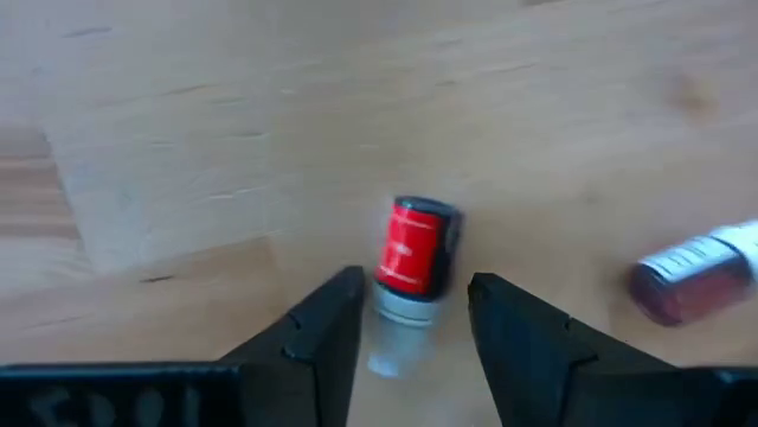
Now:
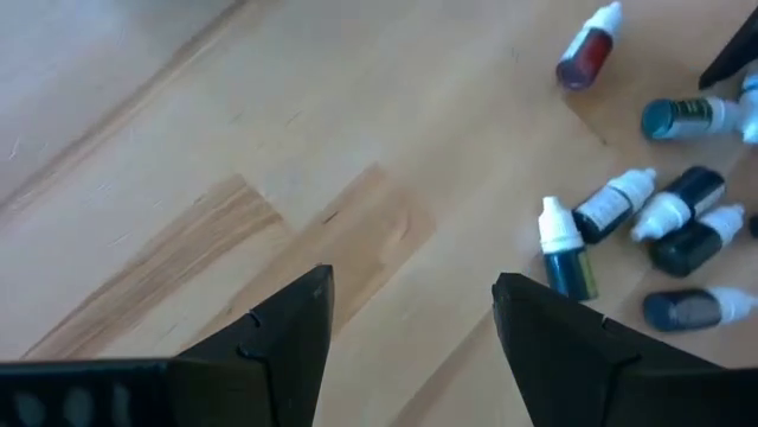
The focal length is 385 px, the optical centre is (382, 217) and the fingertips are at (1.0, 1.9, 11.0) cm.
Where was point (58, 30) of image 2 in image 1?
out of view
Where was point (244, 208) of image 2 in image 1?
[37, 191]
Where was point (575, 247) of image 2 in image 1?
out of view
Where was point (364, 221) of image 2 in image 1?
[209, 305]
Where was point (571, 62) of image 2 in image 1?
[662, 289]
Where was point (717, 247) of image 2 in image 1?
out of view
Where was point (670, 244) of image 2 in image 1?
out of view
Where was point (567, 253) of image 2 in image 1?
out of view
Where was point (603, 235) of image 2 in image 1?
out of view
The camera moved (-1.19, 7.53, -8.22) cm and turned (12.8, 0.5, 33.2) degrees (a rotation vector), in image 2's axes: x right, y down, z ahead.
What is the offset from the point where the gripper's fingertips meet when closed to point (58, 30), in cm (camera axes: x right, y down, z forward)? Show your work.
Same point in image 1: out of view, so can't triangulate
Depth: about 17.3 cm
Right of the camera: about -14.7 cm
Down from the camera: about -8.5 cm
From the fingertips = (right, down, depth) - fingertips = (-14.7, -8.5, 17.3) - (1.0, 1.9, 11.0) = (-15.7, -10.4, 6.3) cm
Would the fingertips close on that exact spot? no
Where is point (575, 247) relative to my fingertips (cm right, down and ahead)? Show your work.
Same point in image 1: out of view, so can't triangulate
Depth: about 16.8 cm
Right of the camera = (x - centre x) * depth / focal length = (575 - 382) * 16.8 / 385 = 8.4 cm
Down from the camera = (y - centre y) * depth / focal length = (247 - 217) * 16.8 / 385 = 1.3 cm
From the fingertips = (right, down, depth) - fingertips = (8.4, 1.3, 16.8) - (1.0, 1.9, 11.0) = (7.4, -0.6, 5.8) cm
Would the fingertips close on that exact spot? no
